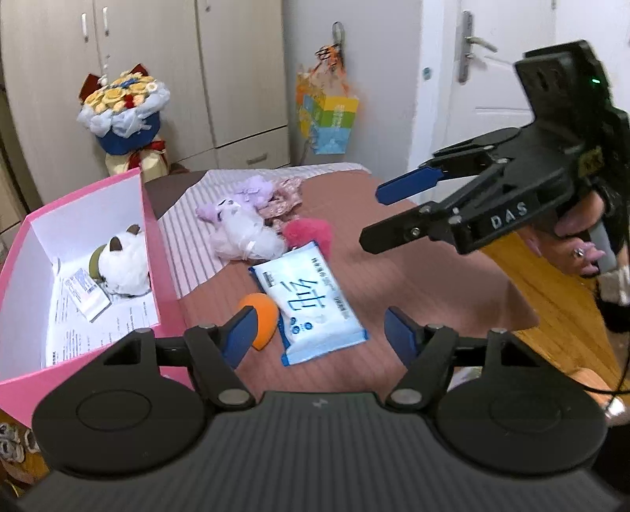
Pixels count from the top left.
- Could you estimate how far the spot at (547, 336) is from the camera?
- I'd say 91 centimetres.
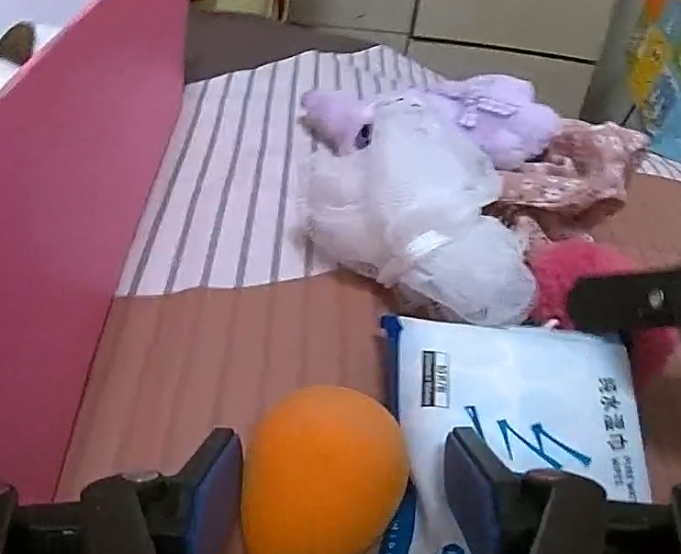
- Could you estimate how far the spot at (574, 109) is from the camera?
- I'd say 115 centimetres.
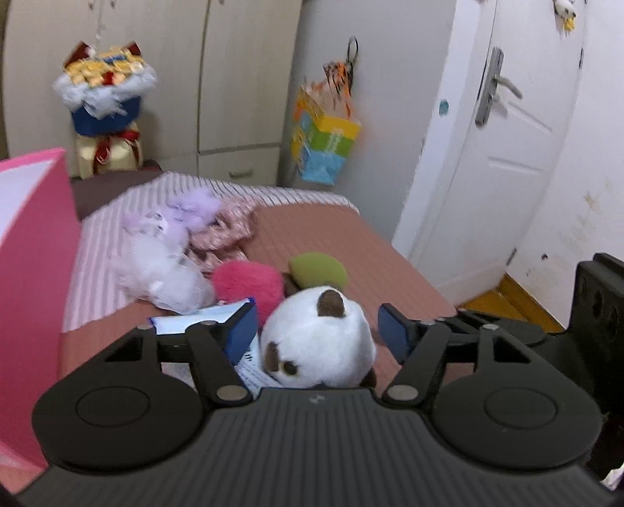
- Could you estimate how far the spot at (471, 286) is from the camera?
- I'd say 119 centimetres.
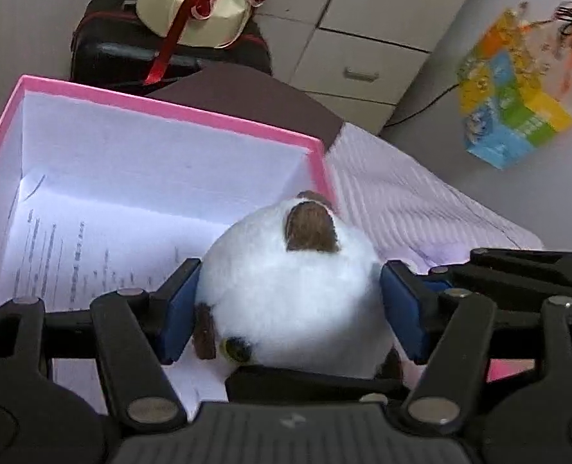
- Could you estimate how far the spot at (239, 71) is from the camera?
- I'd say 56 centimetres.
